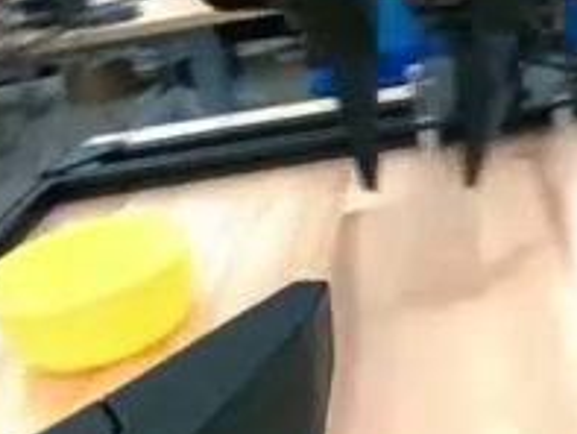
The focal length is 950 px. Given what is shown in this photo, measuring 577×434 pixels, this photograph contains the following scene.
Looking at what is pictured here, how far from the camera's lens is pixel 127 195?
0.804 metres

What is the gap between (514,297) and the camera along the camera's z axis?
0.496 m

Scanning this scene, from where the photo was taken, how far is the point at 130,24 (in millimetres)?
2081

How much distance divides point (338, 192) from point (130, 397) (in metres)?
0.614

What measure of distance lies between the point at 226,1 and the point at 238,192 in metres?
0.359

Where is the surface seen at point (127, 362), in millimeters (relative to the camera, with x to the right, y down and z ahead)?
(-80, 75, 525)

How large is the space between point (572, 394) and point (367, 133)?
151 millimetres

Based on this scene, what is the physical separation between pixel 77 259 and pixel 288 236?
129 millimetres

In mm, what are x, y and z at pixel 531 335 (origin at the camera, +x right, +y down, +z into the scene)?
(120, 59, 458)

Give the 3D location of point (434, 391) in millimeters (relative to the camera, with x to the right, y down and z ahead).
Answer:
(68, 80, 436)

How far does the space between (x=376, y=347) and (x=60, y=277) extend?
20.7 centimetres

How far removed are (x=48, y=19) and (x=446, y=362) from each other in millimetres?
1996

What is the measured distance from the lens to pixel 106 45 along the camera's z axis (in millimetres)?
2136

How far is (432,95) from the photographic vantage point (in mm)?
743

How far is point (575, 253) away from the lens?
1.727 ft

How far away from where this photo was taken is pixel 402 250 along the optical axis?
58.0cm

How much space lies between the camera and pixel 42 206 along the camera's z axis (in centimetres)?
81.5

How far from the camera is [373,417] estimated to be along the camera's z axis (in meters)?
0.428
